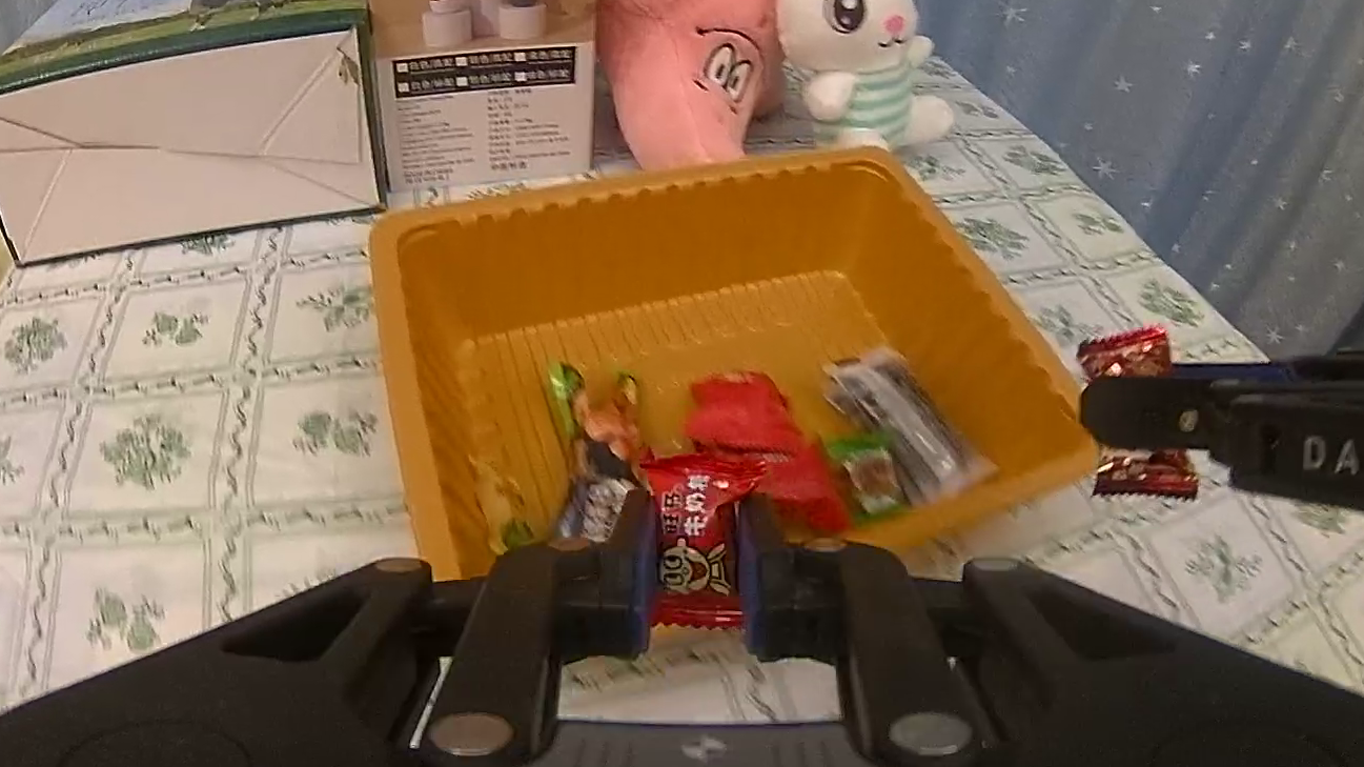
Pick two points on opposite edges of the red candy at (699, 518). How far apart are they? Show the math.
Actual size ≈ 3.4 cm
Endpoints: (693, 625), (703, 454)
Size in the image = √((703 − 693)² + (625 − 454)²) = 171 px
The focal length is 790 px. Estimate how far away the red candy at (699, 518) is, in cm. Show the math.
Distance from the camera = focal length × actual size ÷ size in the image = 790 × 3.4 ÷ 171 = 15.7 cm
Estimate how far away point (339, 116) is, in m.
0.399
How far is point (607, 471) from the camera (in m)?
0.304
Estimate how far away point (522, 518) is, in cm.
29.1
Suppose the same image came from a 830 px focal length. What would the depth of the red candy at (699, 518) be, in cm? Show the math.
Distance from the camera = focal length × actual size ÷ size in the image = 830 × 3.4 ÷ 171 = 16.5 cm
